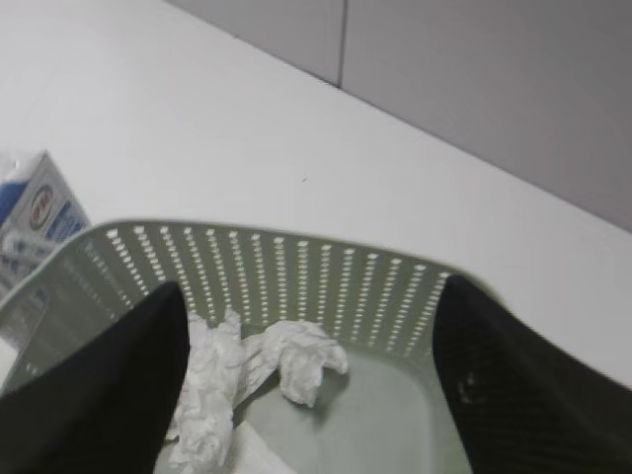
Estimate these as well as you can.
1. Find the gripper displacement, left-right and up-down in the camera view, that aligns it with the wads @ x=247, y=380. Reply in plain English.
Depth aside, aligning with the wads @ x=247, y=380 needs a move of 0.034 m to the left and 0.113 m down.
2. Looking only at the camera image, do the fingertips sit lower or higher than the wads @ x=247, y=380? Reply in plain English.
In the camera image, the fingertips appear higher than the wads @ x=247, y=380.
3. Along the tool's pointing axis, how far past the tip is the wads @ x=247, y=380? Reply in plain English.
Along the tool axis, the wads @ x=247, y=380 sits beyond the tool tip by 0.102 m.
